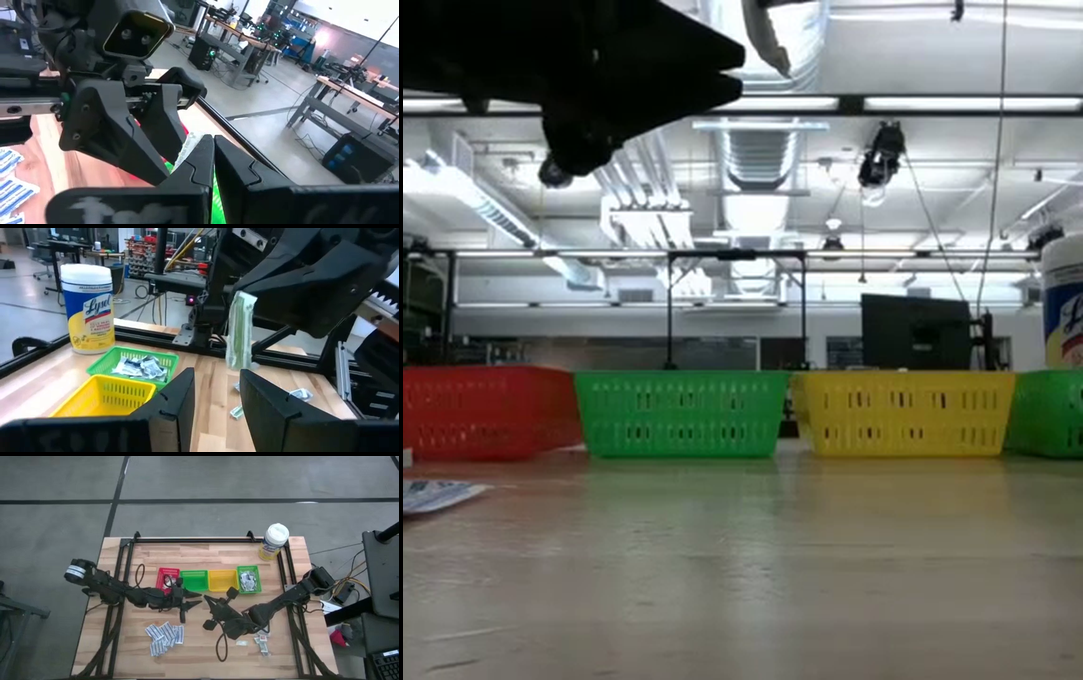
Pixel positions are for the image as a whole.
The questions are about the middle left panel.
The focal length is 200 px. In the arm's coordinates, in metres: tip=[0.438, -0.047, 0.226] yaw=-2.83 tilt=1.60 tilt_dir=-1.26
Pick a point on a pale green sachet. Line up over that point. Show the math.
Pale green sachet: pixel (240, 330)
Going straight down, the gripper lands at: (219, 377)
Offset right in the image ≈ 0.006 m
Offset up in the image ≈ 0.003 m
Image right, in the arm's axes = (cos(yaw), sin(yaw)) = (cos(-2.83), sin(-2.83)) = (-0.952, -0.307)
Image up, in the arm's axes = (-sin(yaw), cos(yaw)) = (0.307, -0.952)
Move = offset right × image right + offset up × image up = 0.006 × (-0.952, -0.307) + 0.003 × (0.307, -0.952) = (-0.005, -0.005) m
Goal = tip + move = (0.438, -0.047) + (-0.005, -0.005) = (0.433, -0.052) m
Length of the move = √((-0.005)² + (-0.005)²) = 0.007 m
Already lined up (within 0.02 m)? 0.007 < 0.02, so yes
